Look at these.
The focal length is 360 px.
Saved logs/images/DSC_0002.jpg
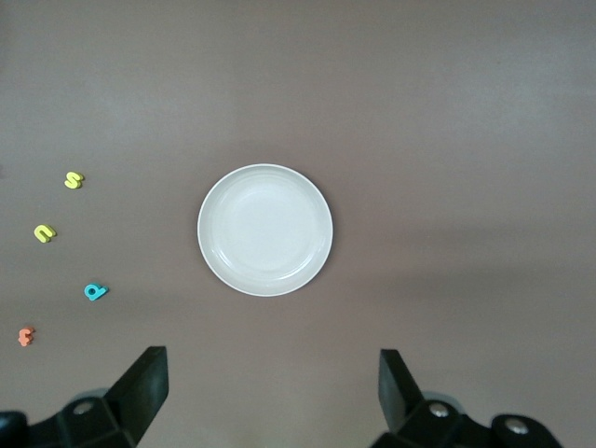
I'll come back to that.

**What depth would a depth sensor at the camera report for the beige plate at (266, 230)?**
The depth of the beige plate at (266, 230) is 54.8 centimeters.

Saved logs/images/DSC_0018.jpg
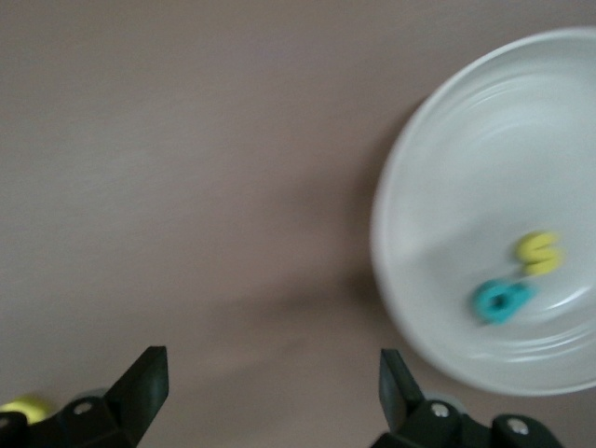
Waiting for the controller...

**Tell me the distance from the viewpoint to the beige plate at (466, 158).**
From the viewpoint of this photo, the beige plate at (466, 158) is 20.5 centimeters away.

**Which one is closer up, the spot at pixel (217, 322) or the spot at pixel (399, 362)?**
Of the two, the spot at pixel (217, 322) and the spot at pixel (399, 362), the one nearest the camera is the spot at pixel (399, 362).

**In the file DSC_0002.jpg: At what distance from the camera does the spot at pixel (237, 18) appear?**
From the look of it, the spot at pixel (237, 18) is 49.8 centimeters from the camera.

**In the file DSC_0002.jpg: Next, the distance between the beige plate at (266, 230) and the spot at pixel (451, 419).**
Measured point to point, the beige plate at (266, 230) and the spot at pixel (451, 419) are 46.0 centimeters apart.

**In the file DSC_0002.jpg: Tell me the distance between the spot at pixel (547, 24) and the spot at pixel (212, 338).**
distance from the spot at pixel (547, 24) to the spot at pixel (212, 338) is roughly 67.7 centimeters

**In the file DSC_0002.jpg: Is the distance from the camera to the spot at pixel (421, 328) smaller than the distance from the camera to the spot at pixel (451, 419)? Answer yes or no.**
no

